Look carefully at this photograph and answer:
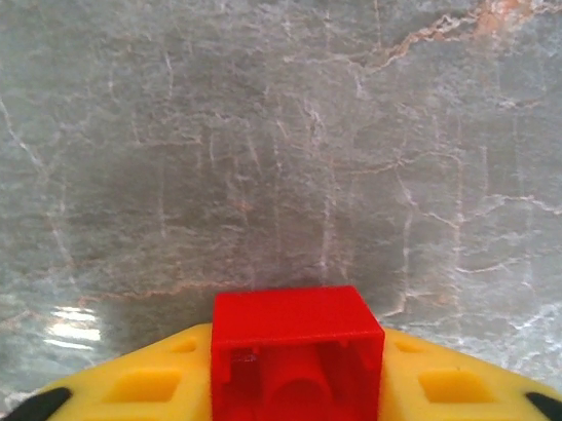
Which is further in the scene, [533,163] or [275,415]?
[533,163]

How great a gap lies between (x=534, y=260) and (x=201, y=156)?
0.094 metres

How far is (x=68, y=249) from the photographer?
8.5 centimetres

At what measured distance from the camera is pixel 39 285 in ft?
0.280

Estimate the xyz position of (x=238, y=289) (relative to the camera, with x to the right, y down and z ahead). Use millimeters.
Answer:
(-10, 18, 95)

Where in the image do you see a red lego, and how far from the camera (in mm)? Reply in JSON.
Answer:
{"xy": [297, 336], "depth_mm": 74}

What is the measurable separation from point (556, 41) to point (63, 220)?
0.120 meters

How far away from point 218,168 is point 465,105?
6.0 cm

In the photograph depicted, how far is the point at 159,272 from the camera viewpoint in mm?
90

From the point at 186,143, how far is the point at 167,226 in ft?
0.060

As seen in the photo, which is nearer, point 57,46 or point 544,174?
point 57,46

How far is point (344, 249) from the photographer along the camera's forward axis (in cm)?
9.8

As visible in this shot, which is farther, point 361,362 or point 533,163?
point 533,163

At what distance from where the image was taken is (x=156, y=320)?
3.65 inches

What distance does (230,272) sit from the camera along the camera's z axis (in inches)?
3.67

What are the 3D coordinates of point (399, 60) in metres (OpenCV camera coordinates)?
(0.026, -0.033, 0.088)

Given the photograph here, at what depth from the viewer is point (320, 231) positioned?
3.74 inches

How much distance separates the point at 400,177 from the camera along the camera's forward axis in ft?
0.313
